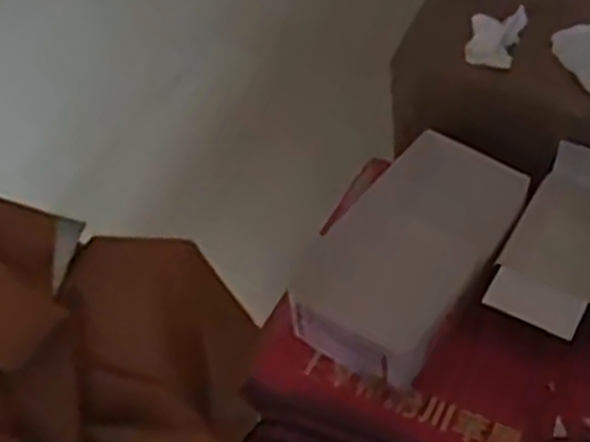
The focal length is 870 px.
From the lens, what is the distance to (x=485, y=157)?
0.883 metres

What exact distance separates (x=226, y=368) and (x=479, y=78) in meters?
0.456

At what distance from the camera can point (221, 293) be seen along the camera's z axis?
1.725 feet

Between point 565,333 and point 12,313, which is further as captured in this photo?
point 565,333

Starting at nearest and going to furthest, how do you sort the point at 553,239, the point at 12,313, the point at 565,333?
the point at 12,313 → the point at 565,333 → the point at 553,239

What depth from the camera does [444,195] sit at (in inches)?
35.72

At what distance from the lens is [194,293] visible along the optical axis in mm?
517

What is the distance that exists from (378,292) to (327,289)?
5.4cm

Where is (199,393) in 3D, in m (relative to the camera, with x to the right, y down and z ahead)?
(-0.048, 0.092, 0.496)

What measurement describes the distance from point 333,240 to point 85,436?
19.51 inches

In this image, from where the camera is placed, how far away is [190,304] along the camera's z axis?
0.513m

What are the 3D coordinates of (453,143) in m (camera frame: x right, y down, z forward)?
(0.165, -0.081, 0.892)

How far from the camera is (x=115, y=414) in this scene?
484 millimetres

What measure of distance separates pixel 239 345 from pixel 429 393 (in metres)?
0.339

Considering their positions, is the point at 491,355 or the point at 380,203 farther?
the point at 380,203

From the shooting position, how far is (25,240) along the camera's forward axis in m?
0.512

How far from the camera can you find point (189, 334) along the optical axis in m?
0.507

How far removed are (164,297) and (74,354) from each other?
2.16 inches

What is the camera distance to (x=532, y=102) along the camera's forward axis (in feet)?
2.729

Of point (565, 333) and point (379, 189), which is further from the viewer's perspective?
point (379, 189)

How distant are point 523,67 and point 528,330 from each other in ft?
0.846

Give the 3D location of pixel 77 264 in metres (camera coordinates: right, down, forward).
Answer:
(-0.115, 0.022, 0.508)

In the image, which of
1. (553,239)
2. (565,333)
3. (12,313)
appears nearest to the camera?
(12,313)
